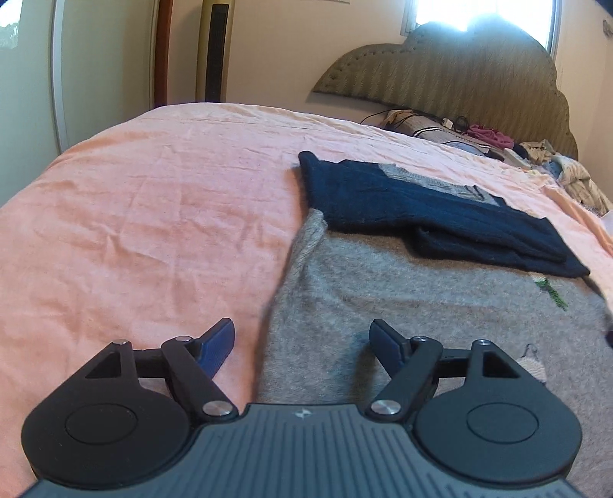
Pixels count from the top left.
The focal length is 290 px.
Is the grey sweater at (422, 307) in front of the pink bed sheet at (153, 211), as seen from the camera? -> Yes
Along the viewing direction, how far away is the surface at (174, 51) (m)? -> Somewhere near 1.016 metres.
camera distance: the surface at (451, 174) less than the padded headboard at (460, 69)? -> Yes
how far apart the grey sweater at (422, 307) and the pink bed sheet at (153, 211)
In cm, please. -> 23.0 centimetres
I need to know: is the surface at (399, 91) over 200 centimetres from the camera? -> No
